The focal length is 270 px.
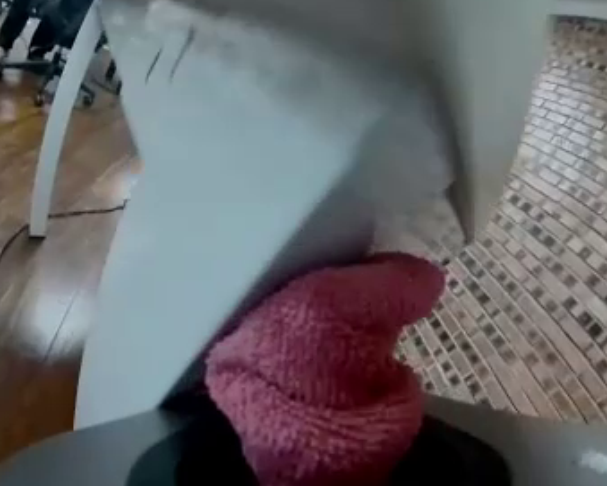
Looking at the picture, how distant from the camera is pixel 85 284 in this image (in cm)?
67.2

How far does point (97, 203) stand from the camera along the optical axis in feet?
3.015

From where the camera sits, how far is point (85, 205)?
86.7 cm

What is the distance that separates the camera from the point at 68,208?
79.8 cm

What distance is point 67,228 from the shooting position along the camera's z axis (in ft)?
2.442

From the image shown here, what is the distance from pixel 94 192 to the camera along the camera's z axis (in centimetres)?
94.0

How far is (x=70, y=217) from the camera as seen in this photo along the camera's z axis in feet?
2.571
